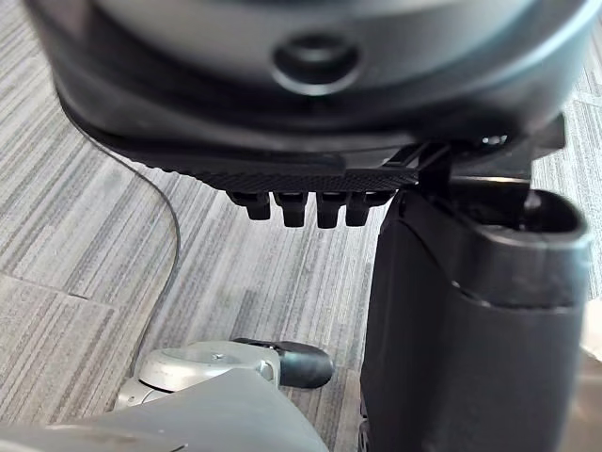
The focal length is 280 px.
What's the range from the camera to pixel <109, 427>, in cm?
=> 9.4
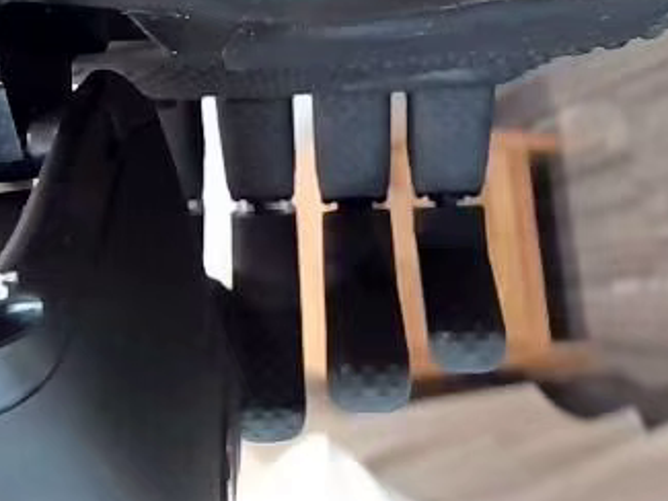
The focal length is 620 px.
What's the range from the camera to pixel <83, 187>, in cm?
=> 5.9
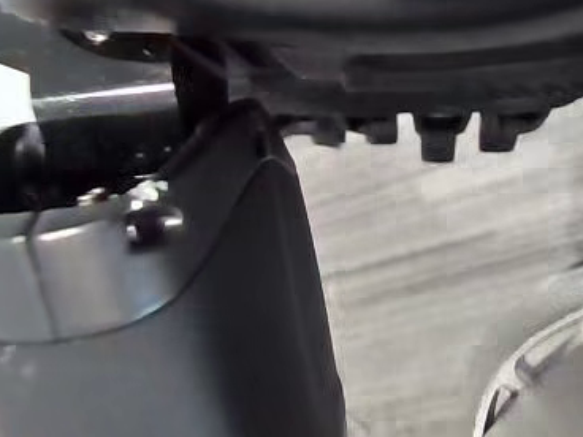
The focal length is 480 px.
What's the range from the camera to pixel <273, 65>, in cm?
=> 6.5
